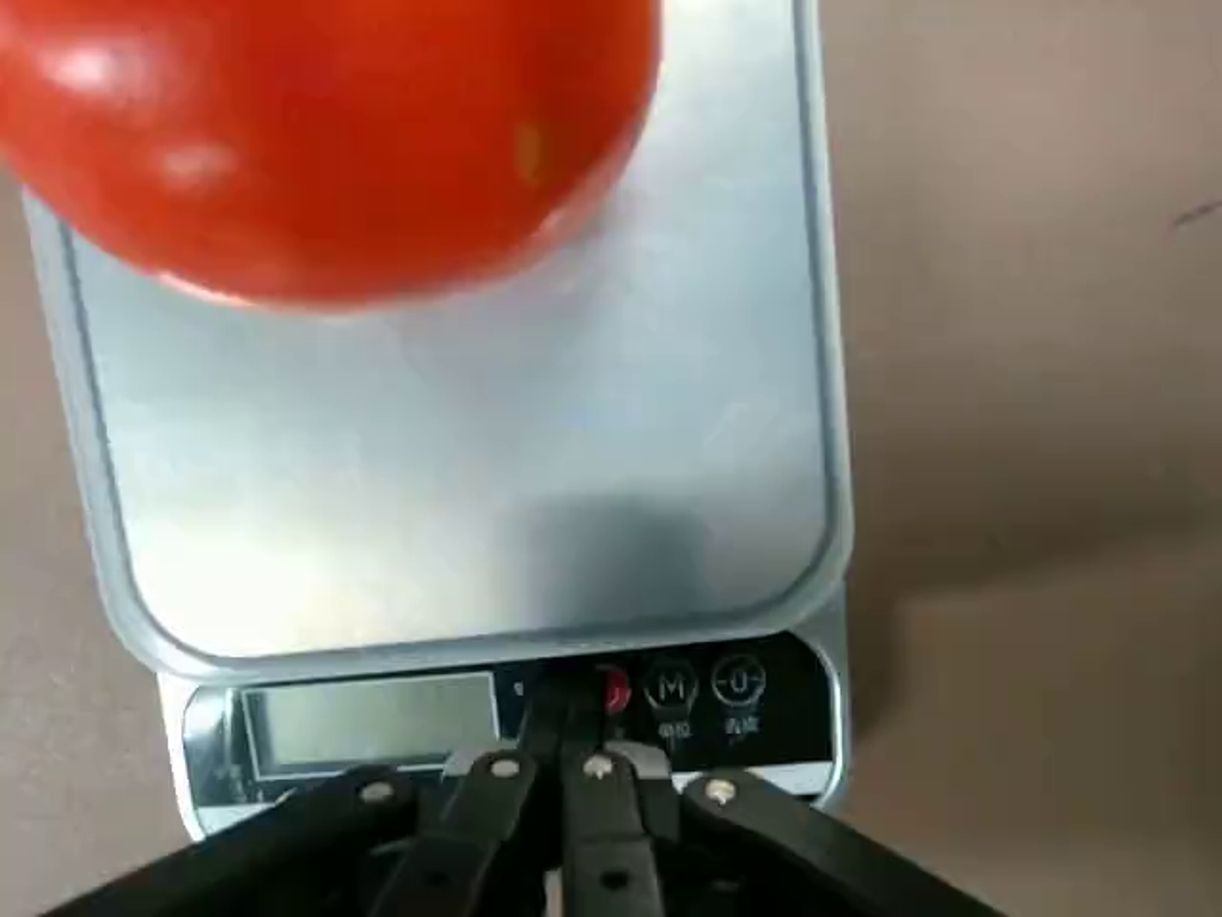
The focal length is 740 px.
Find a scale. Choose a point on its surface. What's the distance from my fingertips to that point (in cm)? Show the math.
Where the fingertips would meet: pixel (575, 709), depth ≈ 15.6 cm
Scale: pixel (367, 516), depth ≈ 14.0 cm
Ahead = object depth − fingertip depth = 14.0 − 15.6 = -1.6 cm
Right of the fingertips ≈ -3.8 cm
Down from the fingertips ≈ -4.2 cm
Total distance = √(ahead² + right² + down²) = √((-1.6)² + (-3.8)² + (-4.2)²) = 5.9 cm
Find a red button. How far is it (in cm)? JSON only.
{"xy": [617, 682], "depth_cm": 15.9}
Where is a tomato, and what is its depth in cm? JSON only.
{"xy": [333, 153], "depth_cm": 7.9}
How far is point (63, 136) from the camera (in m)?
0.078
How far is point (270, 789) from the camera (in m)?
0.163
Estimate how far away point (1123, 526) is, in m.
0.178
